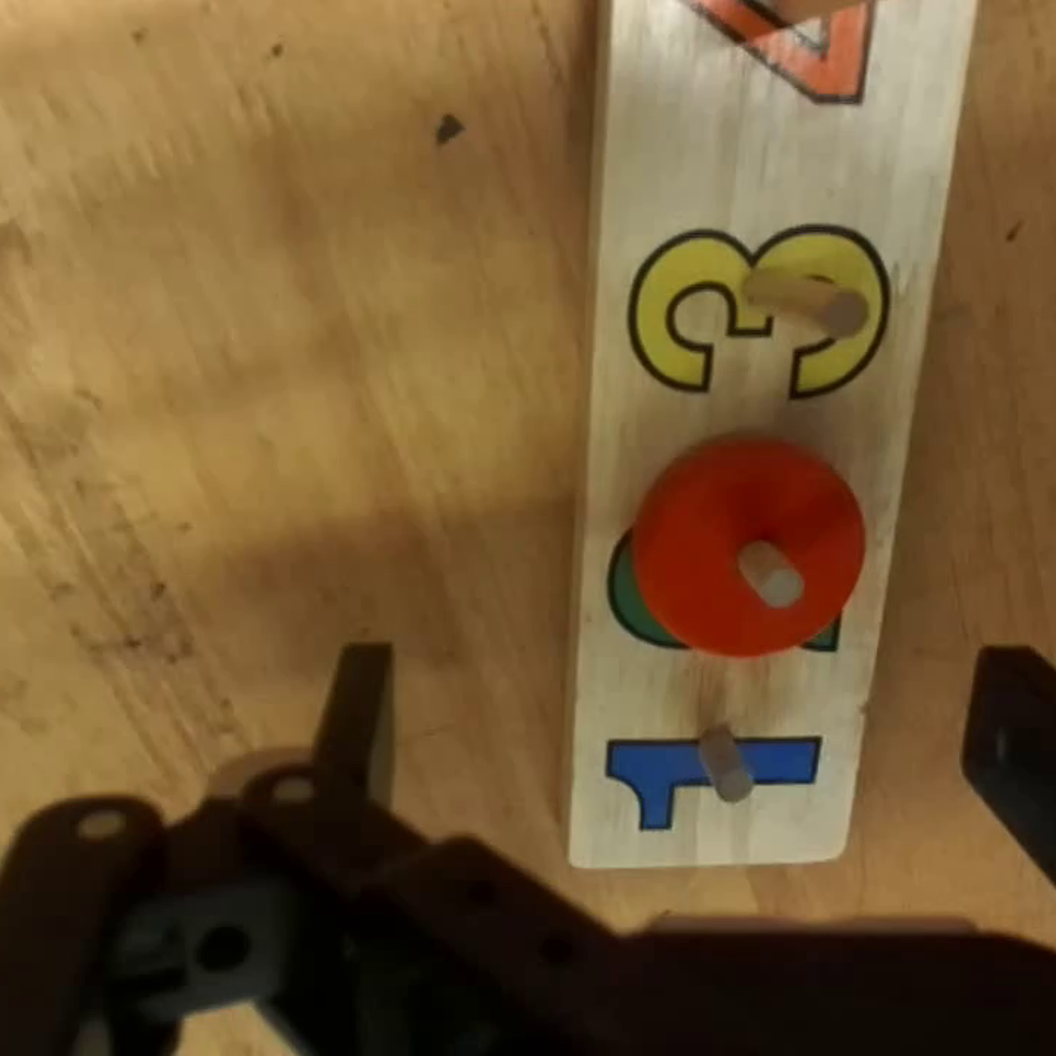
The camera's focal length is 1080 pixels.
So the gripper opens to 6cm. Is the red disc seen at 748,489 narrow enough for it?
Yes
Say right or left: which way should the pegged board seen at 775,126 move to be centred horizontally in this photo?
left
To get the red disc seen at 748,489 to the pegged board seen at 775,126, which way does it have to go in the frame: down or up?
up
